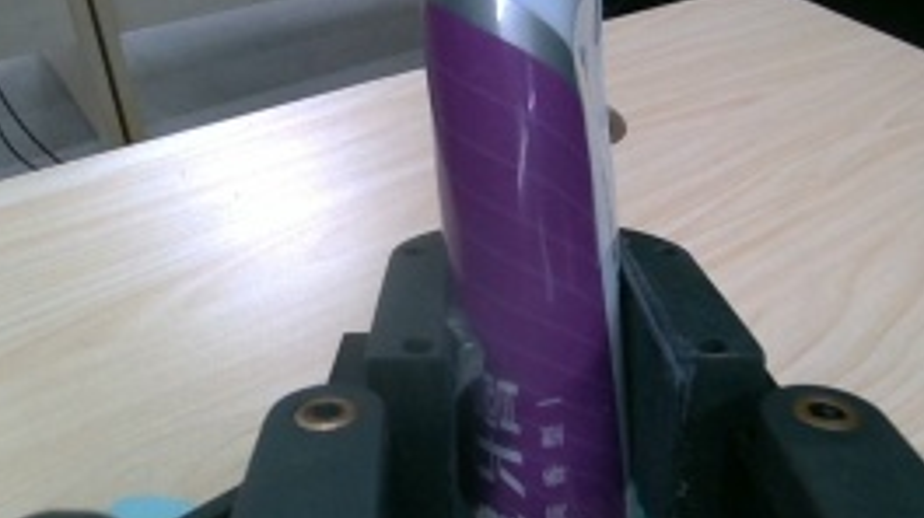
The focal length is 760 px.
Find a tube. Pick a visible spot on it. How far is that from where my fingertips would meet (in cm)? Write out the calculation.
Where the fingertips would meet: at (527, 295), depth ≈ 11.4 cm
Tube: at (526, 229), depth ≈ 8.3 cm
Forward = object depth - fingertip depth = 8.3 - 11.4 = -3.1 cm
Right of the fingertips ≈ -0.3 cm
Down from the fingertips ≈ -0.9 cm
Distance = √(forward² + right² + down²) = √((-3.1)² + (-0.3)² + (-0.9)²) = 3.2 cm
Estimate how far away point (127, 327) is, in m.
0.26
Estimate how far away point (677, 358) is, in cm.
7.6
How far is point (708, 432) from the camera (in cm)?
7.6
